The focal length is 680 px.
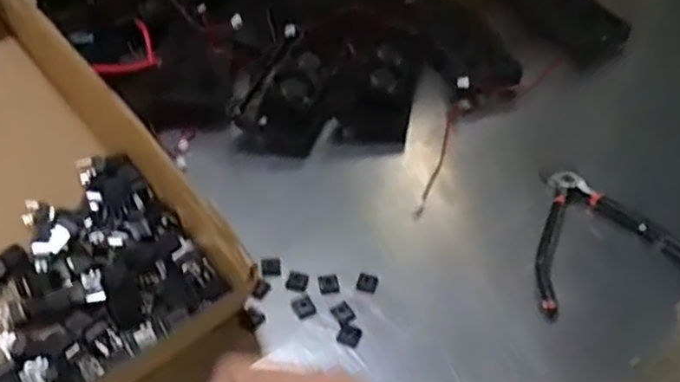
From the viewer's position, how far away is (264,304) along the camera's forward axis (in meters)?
0.442

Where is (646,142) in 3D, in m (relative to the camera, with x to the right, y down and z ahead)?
(0.323, -0.051, 0.725)

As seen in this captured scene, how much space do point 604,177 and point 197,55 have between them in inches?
17.84

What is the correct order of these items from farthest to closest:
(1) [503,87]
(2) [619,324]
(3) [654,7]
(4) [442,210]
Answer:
(3) [654,7] → (1) [503,87] → (4) [442,210] → (2) [619,324]

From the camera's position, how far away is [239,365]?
0.261 meters

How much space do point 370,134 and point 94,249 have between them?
0.253m

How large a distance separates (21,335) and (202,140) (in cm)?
22.0

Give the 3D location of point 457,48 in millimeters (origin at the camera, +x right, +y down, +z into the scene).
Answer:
(108, -131, 633)

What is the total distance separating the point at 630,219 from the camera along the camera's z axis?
19.74 inches

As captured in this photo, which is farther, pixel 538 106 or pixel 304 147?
pixel 538 106

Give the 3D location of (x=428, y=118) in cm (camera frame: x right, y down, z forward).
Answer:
(7.7, -6.3, 59.9)

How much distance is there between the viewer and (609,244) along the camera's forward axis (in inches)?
19.21

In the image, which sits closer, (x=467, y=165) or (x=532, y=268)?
(x=532, y=268)

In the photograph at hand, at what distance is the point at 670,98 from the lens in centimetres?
84.6

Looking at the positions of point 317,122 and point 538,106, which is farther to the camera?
point 538,106

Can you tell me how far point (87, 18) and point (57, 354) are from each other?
345 mm

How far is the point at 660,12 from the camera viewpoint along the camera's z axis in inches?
36.80

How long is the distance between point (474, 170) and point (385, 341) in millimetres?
189

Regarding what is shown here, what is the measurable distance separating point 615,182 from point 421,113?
0.917 feet

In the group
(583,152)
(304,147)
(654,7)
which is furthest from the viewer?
(654,7)

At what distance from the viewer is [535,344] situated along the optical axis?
42.9 cm

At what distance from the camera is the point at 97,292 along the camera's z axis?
1.299 ft

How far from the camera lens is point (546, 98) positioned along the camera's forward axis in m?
0.760
